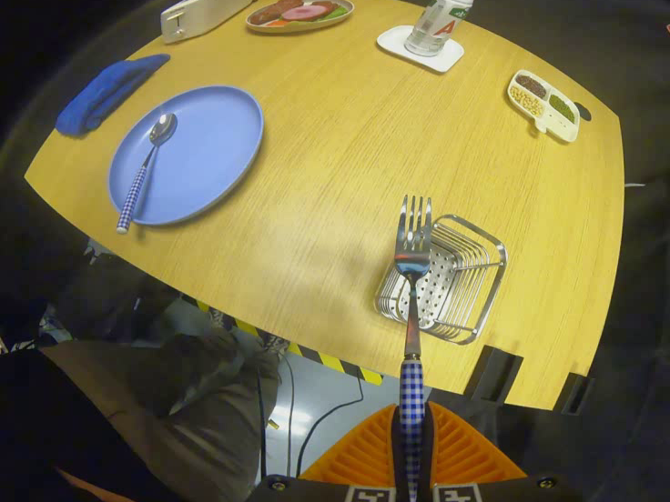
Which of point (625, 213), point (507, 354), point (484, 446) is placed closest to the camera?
point (484, 446)

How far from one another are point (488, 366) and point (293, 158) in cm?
36.1

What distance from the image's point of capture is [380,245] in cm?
32.1

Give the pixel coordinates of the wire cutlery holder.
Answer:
(473,288)

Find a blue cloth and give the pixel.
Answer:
[106,92]

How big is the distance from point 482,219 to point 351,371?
32.54 inches

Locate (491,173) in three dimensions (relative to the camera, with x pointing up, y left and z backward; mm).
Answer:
(125, -196, -344)

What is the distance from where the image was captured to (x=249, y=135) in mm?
323

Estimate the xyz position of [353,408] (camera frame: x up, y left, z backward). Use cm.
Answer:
(-68.7, -3.8, -99.9)

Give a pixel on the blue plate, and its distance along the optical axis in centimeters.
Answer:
(208, 145), 32.4 centimeters

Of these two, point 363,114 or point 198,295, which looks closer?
point 198,295

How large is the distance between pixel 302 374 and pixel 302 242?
0.882 metres

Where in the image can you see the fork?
[412, 250]

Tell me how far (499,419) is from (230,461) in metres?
0.686

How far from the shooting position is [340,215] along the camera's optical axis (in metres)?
0.325

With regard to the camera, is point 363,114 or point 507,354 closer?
point 507,354

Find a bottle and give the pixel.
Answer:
(439, 18)

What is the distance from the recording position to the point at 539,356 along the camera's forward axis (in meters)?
0.305

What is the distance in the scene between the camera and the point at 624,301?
39.8 cm

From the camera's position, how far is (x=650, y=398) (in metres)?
0.262

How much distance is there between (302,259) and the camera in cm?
31.5

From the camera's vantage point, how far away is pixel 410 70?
36.8cm

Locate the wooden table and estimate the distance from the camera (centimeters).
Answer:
(344,132), 34.2 centimeters
